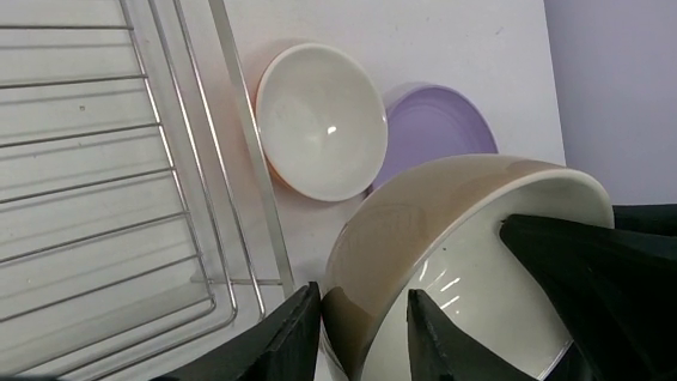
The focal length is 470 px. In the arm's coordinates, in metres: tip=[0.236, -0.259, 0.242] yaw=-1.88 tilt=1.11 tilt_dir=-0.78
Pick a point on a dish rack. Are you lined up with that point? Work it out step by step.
Dish rack: pixel (134, 260)
Going straight down, the gripper lands at: (145, 274)
Gap right in the image: about -0.007 m
Gap up in the image: about 0.009 m
Image right, in the arm's axes = (cos(yaw), sin(yaw)) = (cos(-1.88), sin(-1.88)) = (-0.304, -0.953)
Image up, in the arm's axes = (-sin(yaw), cos(yaw)) = (0.953, -0.304)
Move = gap right * image right + gap up * image up = -0.007 * (-0.304, -0.953) + 0.009 * (0.953, -0.304) = (0.011, 0.004) m
Target = tip + move = (0.236, -0.259) + (0.011, 0.004) = (0.247, -0.255) m
Length of the move = sqrt(0.011^2 + 0.004^2) = 0.012 m
Lined up (within 0.02 m)? 0.012 < 0.02, so yes
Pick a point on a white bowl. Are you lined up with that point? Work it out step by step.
White bowl: pixel (319, 110)
Going straight down, the gripper lands at: (145, 274)
Gap right in the image: about 0.130 m
Gap up in the image: about 0.139 m
Image right, in the arm's axes = (cos(yaw), sin(yaw)) = (cos(-1.88), sin(-1.88)) = (-0.304, -0.953)
Image up, in the arm's axes = (-sin(yaw), cos(yaw)) = (0.953, -0.304)
Move = gap right * image right + gap up * image up = 0.130 * (-0.304, -0.953) + 0.139 * (0.953, -0.304) = (0.093, -0.166) m
Target = tip + move = (0.236, -0.259) + (0.093, -0.166) = (0.329, -0.425) m
Length of the move = sqrt(0.093^2 + (-0.166)^2) = 0.190 m
Lined up (within 0.02 m)? 0.190 >= 0.02, so no
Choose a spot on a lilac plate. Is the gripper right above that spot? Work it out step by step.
Lilac plate: pixel (434, 124)
Going straight down, the gripper lands at: (145, 274)
Gap right in the image: about 0.276 m
Gap up in the image: about 0.158 m
Image right, in the arm's axes = (cos(yaw), sin(yaw)) = (cos(-1.88), sin(-1.88)) = (-0.304, -0.953)
Image up, in the arm's axes = (-sin(yaw), cos(yaw)) = (0.953, -0.304)
Move = gap right * image right + gap up * image up = 0.276 * (-0.304, -0.953) + 0.158 * (0.953, -0.304) = (0.067, -0.311) m
Target = tip + move = (0.236, -0.259) + (0.067, -0.311) = (0.303, -0.570) m
Length of the move = sqrt(0.067^2 + (-0.311)^2) = 0.318 m
Lined up (within 0.02 m)? 0.318 >= 0.02, so no
